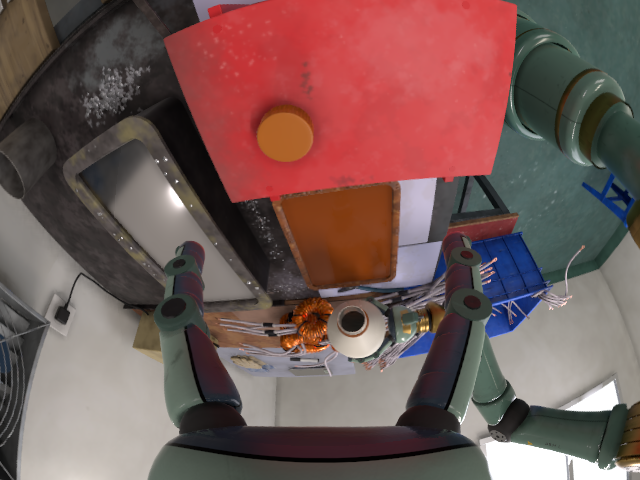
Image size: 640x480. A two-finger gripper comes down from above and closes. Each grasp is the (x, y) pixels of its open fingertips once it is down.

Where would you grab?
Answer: [[245, 121], [328, 138]]

